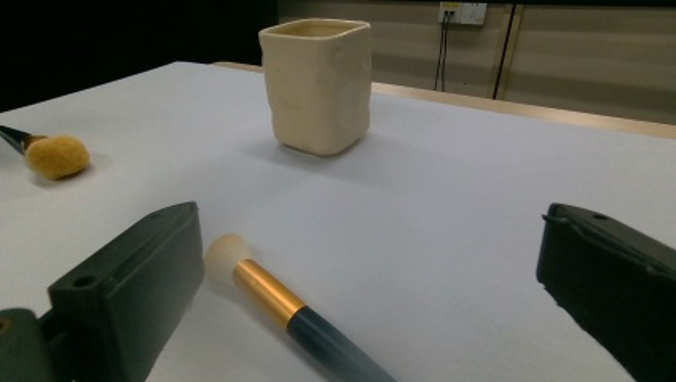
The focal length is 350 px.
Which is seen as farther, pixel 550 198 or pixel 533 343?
pixel 550 198

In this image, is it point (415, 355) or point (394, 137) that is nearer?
point (415, 355)

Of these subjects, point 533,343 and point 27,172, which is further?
point 27,172

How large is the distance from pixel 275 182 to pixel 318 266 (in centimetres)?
10.7

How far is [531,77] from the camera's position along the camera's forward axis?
1326mm

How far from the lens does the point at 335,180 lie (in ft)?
0.97

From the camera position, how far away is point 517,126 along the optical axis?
36.5cm

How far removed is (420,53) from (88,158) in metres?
1.40

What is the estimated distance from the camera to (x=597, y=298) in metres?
0.07

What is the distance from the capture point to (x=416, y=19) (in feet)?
4.63

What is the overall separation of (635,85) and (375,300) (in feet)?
4.71

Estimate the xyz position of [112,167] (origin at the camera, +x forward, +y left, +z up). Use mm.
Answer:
(333, 218, 21)

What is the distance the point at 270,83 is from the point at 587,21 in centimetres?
132.4

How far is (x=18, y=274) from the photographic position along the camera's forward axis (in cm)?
22.2

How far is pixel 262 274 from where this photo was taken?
188 mm

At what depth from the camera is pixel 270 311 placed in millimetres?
176

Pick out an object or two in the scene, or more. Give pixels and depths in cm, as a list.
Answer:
- flat-tipped brush (275,306): 17.5 cm

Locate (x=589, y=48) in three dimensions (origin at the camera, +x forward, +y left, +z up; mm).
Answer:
(1186, -869, 490)
